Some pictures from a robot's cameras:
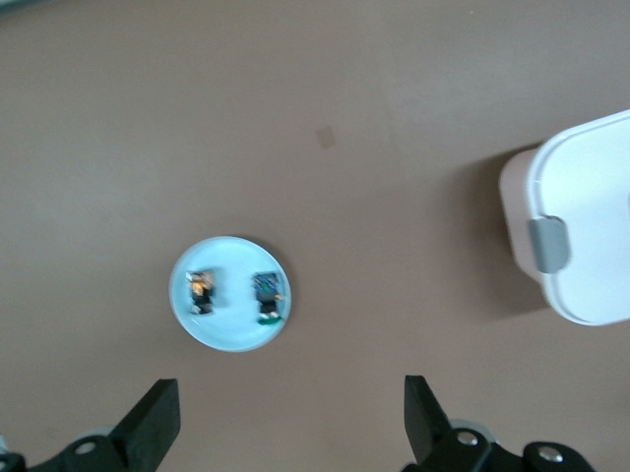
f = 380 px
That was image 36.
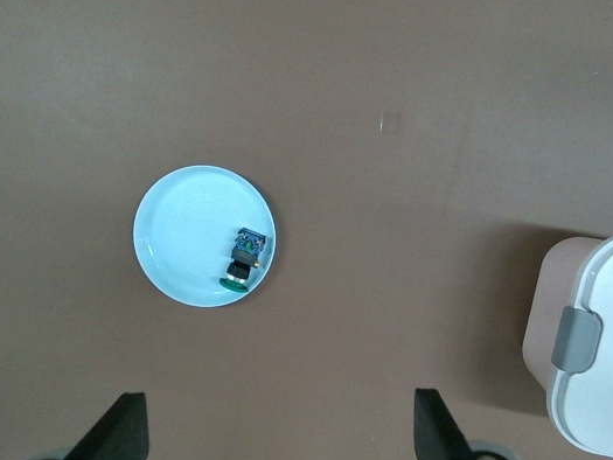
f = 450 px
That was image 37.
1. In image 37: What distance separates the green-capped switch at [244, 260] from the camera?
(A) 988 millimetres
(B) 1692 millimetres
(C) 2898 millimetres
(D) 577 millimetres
D
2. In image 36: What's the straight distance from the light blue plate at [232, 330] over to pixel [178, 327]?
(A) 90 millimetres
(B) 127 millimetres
A
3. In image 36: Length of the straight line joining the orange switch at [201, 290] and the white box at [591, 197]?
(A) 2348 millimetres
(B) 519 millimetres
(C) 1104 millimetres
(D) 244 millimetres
B
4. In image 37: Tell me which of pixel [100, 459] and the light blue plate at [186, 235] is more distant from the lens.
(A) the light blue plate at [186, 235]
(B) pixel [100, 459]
A
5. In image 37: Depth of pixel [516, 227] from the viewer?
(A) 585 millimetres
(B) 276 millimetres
A
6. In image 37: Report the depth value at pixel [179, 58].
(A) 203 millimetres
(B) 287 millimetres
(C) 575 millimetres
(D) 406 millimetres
C
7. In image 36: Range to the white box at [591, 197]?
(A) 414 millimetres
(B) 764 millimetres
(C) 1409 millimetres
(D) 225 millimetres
A
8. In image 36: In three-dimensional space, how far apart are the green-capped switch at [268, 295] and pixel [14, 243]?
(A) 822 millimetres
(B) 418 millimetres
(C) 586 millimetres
B
